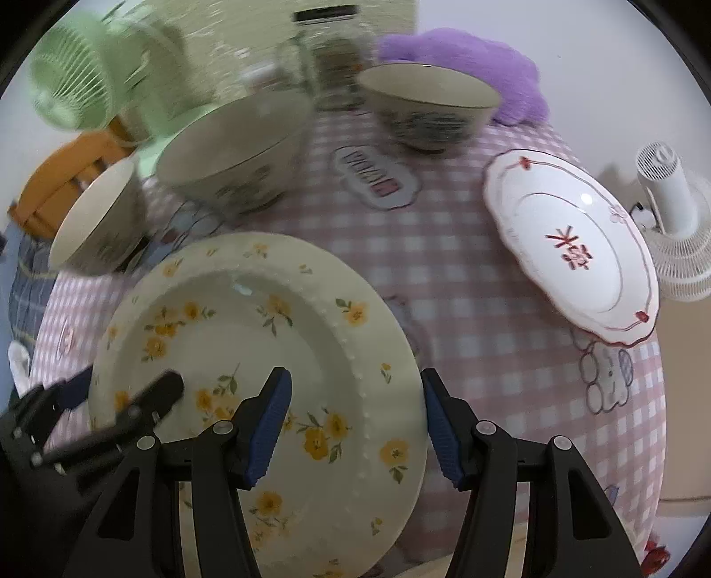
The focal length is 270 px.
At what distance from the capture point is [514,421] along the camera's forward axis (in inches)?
4.88

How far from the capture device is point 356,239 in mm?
181

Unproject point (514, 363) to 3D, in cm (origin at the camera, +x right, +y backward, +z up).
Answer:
(9.4, -13.8, -3.5)

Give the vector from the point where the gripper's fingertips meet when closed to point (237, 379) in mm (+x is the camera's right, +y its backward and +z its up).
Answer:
(-65, -8, -5)

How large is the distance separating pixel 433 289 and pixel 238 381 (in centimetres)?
12.5

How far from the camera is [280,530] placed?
3.72 inches

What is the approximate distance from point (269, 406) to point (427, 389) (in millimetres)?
59

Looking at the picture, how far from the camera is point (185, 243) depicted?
0.649 ft

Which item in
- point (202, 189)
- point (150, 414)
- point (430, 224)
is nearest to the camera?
point (150, 414)

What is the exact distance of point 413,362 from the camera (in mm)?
108

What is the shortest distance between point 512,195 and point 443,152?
8.6cm

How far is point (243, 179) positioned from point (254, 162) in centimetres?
1.4

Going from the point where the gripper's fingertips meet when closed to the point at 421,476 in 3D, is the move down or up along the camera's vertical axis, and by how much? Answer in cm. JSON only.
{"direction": "down", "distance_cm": 2.9}

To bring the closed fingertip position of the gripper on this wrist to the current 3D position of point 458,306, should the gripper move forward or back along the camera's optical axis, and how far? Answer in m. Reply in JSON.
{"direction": "forward", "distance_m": 0.027}

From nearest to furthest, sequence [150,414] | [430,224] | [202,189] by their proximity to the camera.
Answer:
[150,414], [202,189], [430,224]

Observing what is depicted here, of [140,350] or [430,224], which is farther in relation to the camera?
[430,224]

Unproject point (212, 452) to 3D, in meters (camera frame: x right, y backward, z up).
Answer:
(-0.040, -0.061, -0.041)

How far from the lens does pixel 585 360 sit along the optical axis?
0.131m

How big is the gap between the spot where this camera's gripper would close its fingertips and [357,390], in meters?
0.021

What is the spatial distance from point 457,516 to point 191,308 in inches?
7.60

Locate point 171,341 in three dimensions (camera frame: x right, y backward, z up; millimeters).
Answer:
(-114, -143, -23)

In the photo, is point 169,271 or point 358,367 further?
point 169,271

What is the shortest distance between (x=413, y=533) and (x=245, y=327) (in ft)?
0.483

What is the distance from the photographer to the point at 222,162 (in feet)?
0.628

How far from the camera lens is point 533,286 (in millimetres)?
157

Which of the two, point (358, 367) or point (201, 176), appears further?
point (201, 176)

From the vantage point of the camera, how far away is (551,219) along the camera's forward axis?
0.172m
